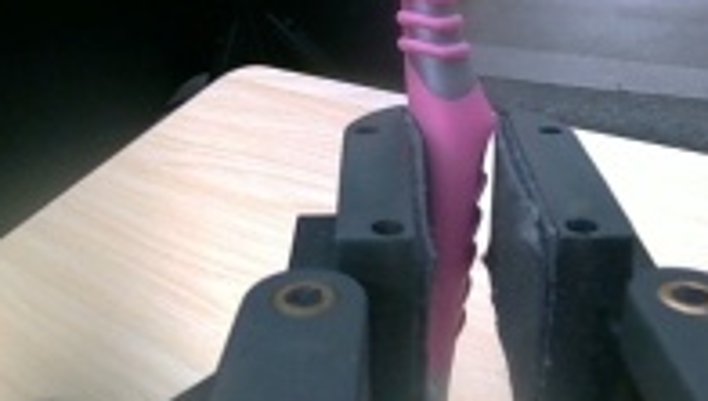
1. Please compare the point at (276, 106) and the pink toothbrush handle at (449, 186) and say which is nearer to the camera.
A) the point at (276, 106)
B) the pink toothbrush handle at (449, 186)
B
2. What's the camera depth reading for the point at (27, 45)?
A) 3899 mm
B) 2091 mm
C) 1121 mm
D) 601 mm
C
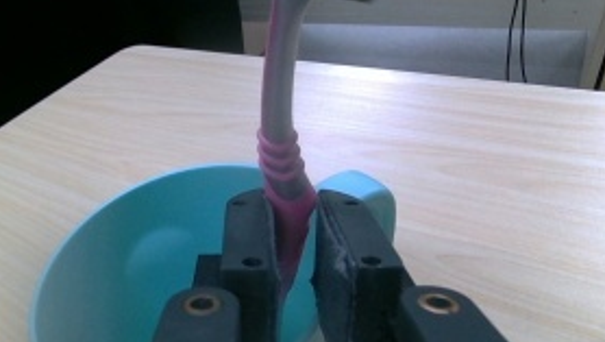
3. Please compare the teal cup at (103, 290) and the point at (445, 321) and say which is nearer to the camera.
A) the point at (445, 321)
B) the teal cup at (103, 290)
A
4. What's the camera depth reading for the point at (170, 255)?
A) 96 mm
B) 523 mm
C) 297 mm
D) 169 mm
D
